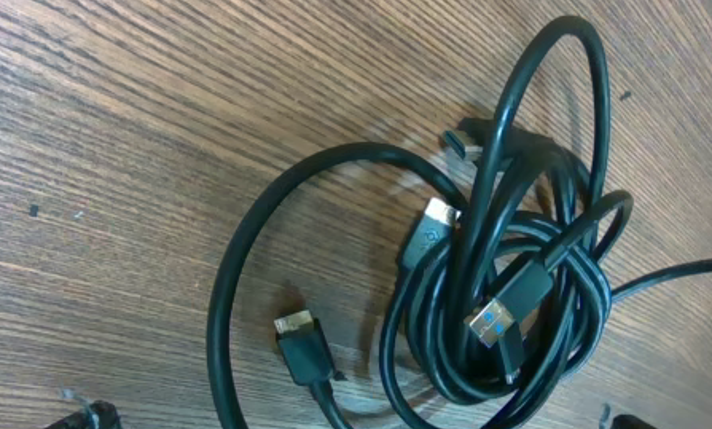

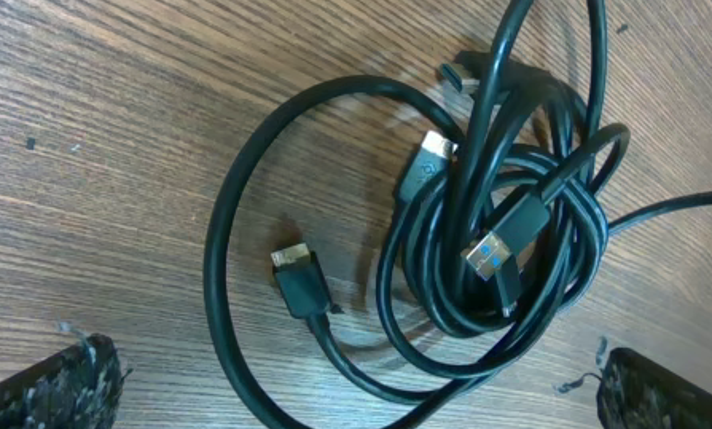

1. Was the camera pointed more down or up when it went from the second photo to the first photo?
up
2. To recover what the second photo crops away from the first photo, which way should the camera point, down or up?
up
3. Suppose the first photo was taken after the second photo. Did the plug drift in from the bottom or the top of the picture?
the top
